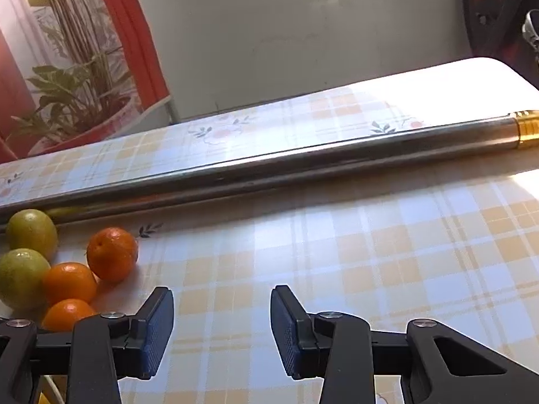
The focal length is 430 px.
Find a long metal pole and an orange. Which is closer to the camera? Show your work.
Long metal pole: pixel (286, 168), depth ≈ 32.4 cm
Orange: pixel (112, 254), depth ≈ 29.3 cm
Compare the depths: 29.3 < 32.4
Closer: orange
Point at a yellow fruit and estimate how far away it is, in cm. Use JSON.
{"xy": [19, 271], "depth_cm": 28.5}
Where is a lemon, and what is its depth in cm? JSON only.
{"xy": [32, 230], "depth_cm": 32.8}
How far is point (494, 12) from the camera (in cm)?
89.6
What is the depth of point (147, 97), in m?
1.226
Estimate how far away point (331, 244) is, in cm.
27.9
